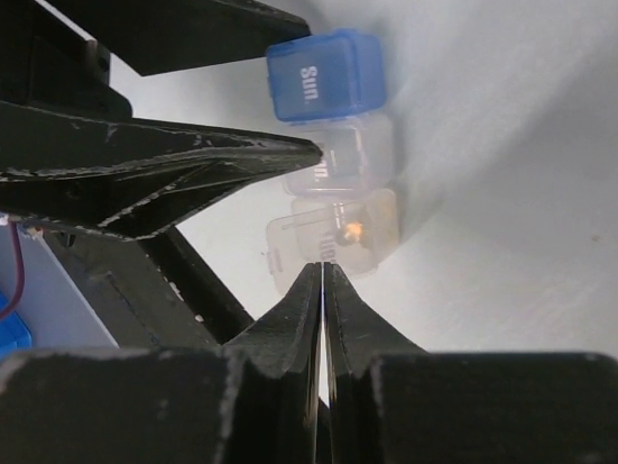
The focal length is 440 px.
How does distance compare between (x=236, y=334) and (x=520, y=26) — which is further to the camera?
(x=236, y=334)

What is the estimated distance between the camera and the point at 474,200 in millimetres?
151

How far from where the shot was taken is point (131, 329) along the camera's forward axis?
0.362 m

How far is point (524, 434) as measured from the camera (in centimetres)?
3.1

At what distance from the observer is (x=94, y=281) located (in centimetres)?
37.8

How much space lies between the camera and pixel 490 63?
133mm

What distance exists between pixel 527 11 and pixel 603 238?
7.2cm

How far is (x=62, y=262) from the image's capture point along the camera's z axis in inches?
16.11

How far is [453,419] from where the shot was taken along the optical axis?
0.103 feet

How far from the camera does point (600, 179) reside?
0.125 meters

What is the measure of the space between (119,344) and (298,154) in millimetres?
316

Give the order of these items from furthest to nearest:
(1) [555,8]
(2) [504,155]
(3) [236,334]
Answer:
(3) [236,334], (2) [504,155], (1) [555,8]

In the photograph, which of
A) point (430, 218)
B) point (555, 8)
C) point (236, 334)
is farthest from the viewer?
point (236, 334)

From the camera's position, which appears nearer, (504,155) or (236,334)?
(504,155)

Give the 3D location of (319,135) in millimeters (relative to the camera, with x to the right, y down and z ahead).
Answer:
(4, -34, 156)

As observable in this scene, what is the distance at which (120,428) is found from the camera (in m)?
0.032

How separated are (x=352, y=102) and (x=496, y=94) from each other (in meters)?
0.046

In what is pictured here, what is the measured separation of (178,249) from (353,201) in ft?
0.530

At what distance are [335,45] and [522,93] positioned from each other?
0.060 metres

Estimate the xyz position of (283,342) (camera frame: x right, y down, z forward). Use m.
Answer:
(-0.005, 0.020, 0.081)

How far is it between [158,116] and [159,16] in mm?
112

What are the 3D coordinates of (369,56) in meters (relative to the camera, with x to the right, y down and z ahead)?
(0.020, -0.059, 0.145)

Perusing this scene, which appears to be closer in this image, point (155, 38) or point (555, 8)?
point (555, 8)
